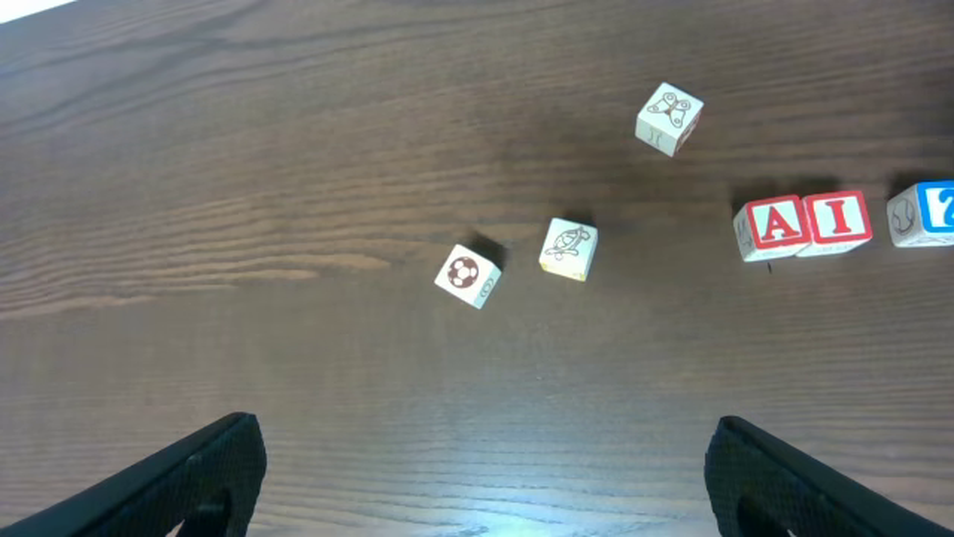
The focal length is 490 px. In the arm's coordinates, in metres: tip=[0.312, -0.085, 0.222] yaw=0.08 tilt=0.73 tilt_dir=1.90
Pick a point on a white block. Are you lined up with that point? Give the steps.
White block: at (468, 276)
Going straight down, the gripper lands at: (557, 405)
Offset right in the picture ≈ -0.053 m
Offset up in the picture ≈ 0.081 m
Picture right, in the arm's axes = (cos(yaw), sin(yaw)) = (cos(0.08), sin(0.08)) = (0.997, 0.080)
Picture up, in the arm's axes = (-sin(yaw), cos(yaw)) = (-0.080, 0.997)
Move = offset right · picture right + offset up · picture up = -0.053 · (0.997, 0.080) + 0.081 · (-0.080, 0.997) = (-0.059, 0.077) m
New position = tip + move = (0.312, -0.085) + (-0.059, 0.077) = (0.253, -0.008) m
Distance to move = √((-0.059)² + 0.077²) = 0.097 m
Lined up (within 0.02 m)? 0.097 ≥ 0.02, so no
